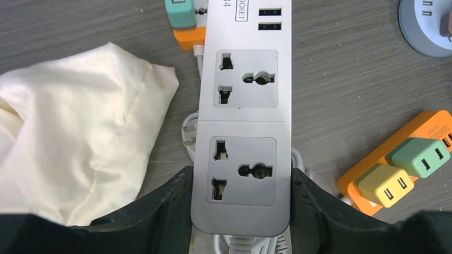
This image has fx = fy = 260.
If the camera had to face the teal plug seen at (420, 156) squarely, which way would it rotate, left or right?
right
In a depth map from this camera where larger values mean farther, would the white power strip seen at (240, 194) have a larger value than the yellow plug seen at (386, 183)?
no
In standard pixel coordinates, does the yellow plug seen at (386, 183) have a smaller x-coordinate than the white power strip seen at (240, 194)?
no
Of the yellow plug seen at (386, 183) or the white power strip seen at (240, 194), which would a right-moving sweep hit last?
the yellow plug
